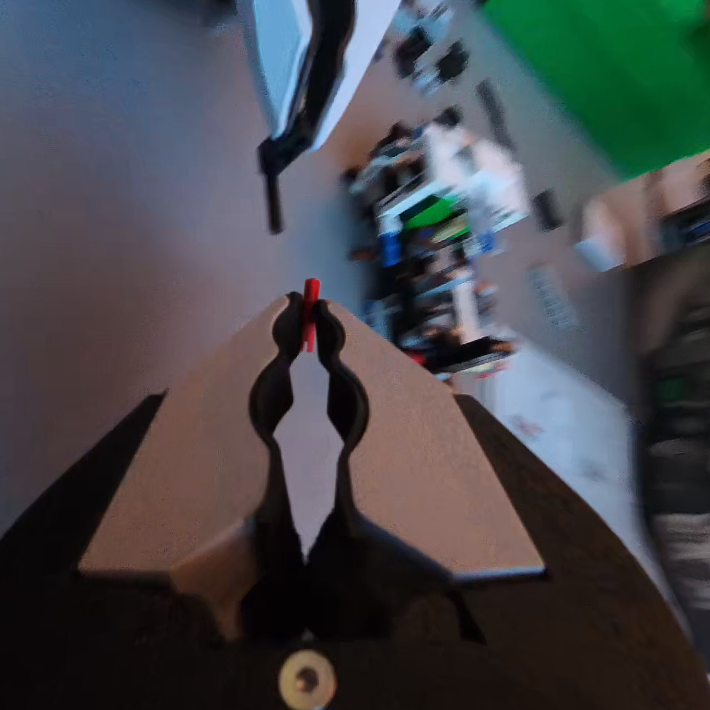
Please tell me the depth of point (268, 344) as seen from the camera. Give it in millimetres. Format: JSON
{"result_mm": 109}
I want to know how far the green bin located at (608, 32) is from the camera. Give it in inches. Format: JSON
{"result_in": 16.9}
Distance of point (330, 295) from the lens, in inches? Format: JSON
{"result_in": 9.5}
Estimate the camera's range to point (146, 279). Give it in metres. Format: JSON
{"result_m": 0.181}
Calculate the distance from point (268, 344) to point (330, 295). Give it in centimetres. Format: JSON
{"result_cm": 13.6}
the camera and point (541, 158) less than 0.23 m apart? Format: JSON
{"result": false}
